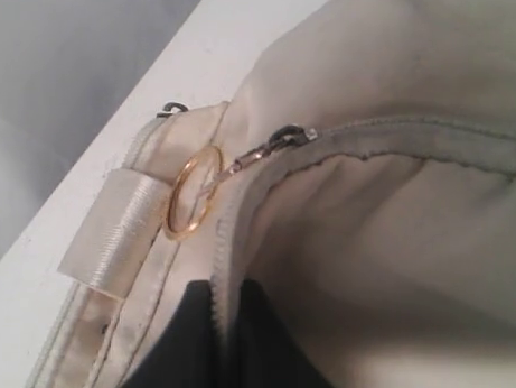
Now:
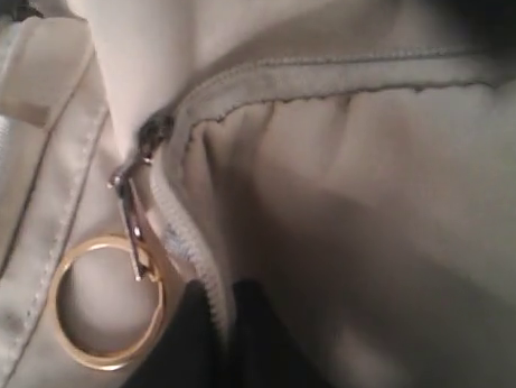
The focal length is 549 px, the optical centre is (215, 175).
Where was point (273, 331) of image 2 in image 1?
on the gripper
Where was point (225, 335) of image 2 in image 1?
on the gripper
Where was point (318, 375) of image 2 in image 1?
on the gripper
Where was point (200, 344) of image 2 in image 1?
on the gripper
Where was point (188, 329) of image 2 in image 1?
on the gripper
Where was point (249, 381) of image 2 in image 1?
on the gripper
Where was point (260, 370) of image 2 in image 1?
on the gripper
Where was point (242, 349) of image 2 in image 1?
on the gripper
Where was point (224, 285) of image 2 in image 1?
on the gripper
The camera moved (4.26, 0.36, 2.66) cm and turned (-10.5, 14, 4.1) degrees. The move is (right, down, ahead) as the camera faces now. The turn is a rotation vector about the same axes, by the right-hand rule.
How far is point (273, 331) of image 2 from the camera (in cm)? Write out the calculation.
Same point in image 1: it moves with the camera, so can't triangulate
Estimated depth ≈ 9.3 cm
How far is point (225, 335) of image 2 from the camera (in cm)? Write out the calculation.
Same point in image 1: it moves with the camera, so can't triangulate
Estimated depth ≈ 9.8 cm
